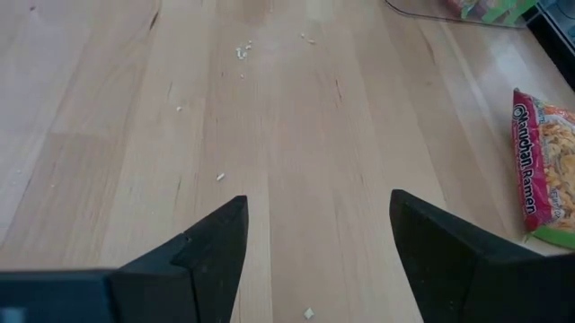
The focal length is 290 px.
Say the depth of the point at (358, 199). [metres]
Close to 0.209 meters.
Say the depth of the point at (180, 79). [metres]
Close to 0.225 meters.
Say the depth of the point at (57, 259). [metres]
Close to 0.146 meters.
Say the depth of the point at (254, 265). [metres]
Close to 0.168 meters.
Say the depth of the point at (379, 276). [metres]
Close to 0.185 meters.
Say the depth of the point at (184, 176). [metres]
Close to 0.187 meters.
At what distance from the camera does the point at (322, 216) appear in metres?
The point at (322, 216) sits about 0.196 meters away.
